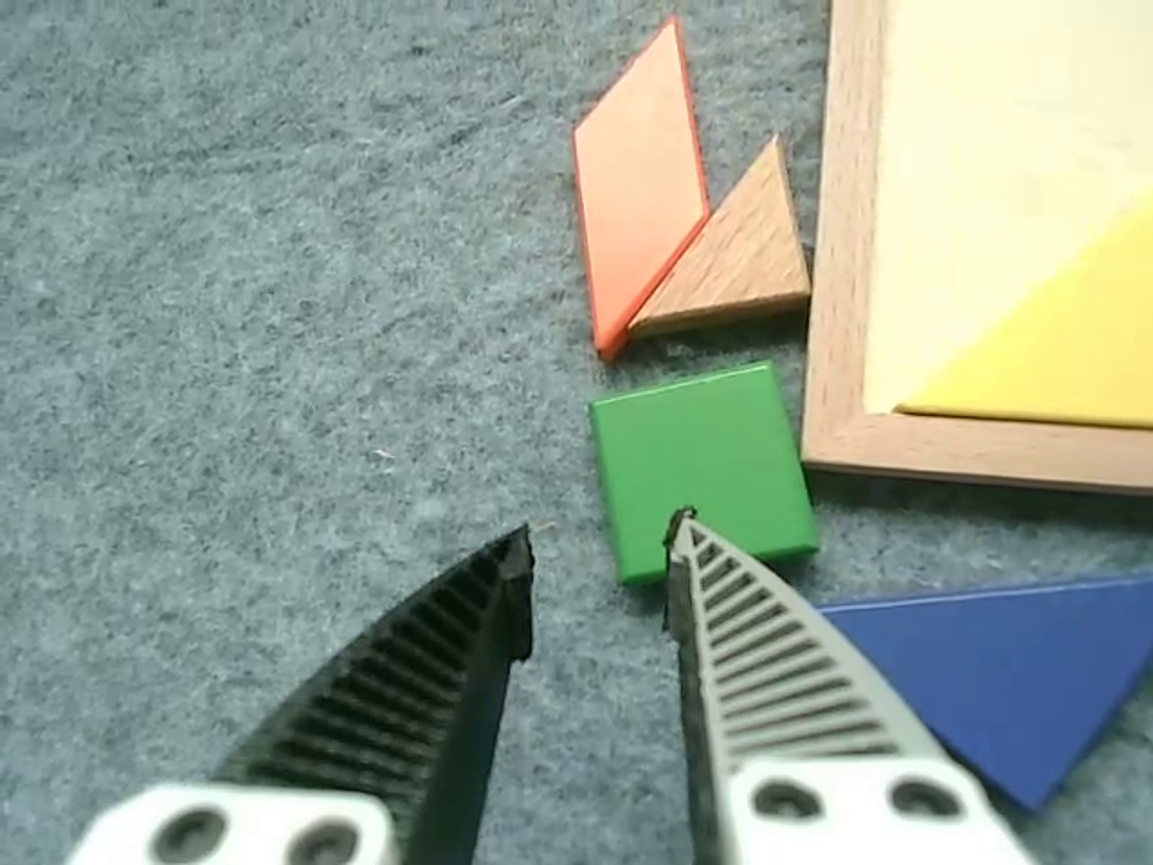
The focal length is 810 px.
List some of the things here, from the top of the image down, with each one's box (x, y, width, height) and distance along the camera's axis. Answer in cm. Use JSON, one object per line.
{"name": "wooden puzzle tray", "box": [803, 0, 350, 494], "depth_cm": 14.6}
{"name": "orange parallelogram block", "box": [573, 18, 135, 342], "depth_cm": 16.1}
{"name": "wooden triangle block", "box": [629, 137, 182, 198], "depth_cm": 15.2}
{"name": "yellow triangle block", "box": [899, 198, 254, 229], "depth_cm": 13.6}
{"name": "green square block", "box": [591, 362, 227, 222], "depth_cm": 14.5}
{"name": "blue triangle block", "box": [822, 573, 331, 238], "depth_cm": 12.6}

